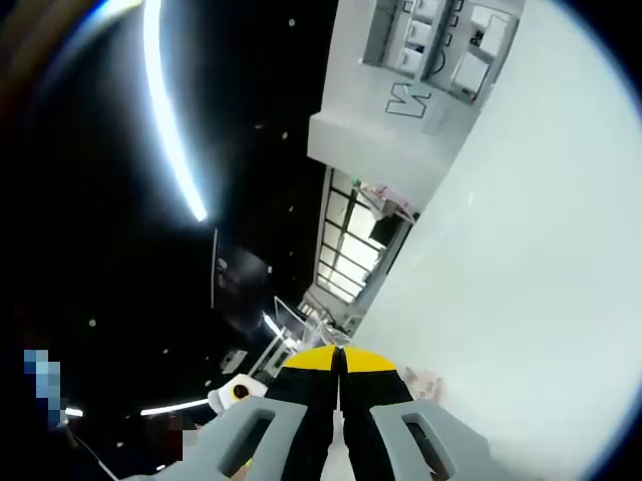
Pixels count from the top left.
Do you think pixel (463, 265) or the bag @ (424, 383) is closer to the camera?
The bag @ (424, 383)

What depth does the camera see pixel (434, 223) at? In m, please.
0.62 metres

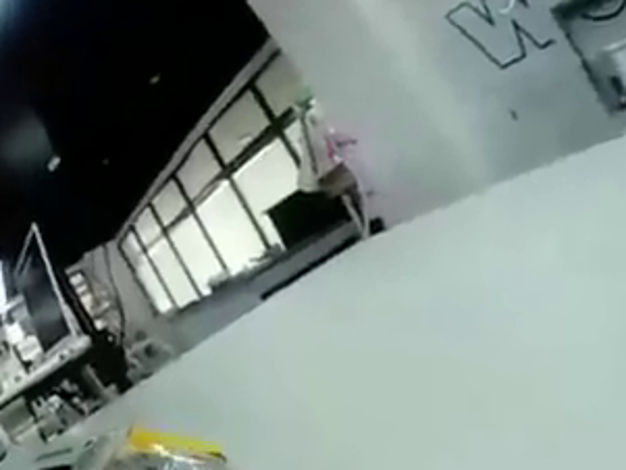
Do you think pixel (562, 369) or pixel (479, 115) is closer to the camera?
Pixel (562, 369)

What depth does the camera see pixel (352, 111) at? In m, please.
2.76 metres

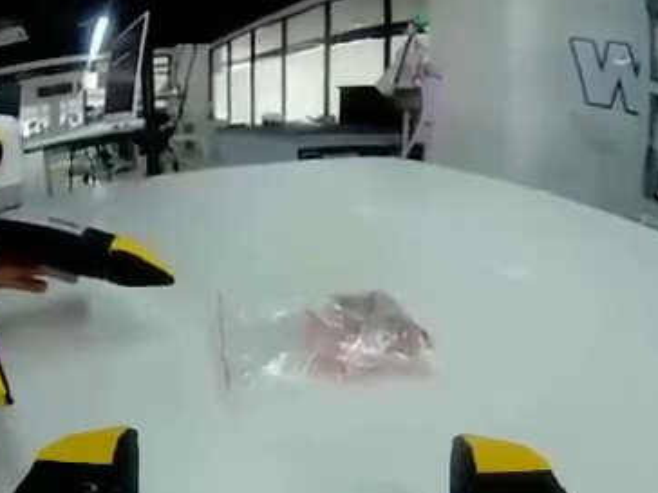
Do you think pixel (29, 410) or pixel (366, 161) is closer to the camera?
Pixel (29, 410)

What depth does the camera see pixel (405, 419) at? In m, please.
0.18 metres

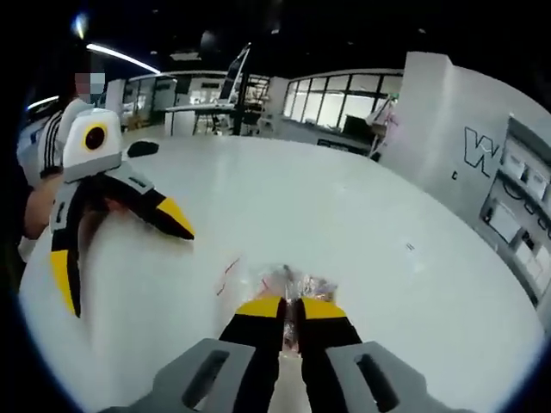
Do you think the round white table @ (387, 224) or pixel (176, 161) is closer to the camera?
The round white table @ (387, 224)

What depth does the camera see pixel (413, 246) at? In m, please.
0.27 metres

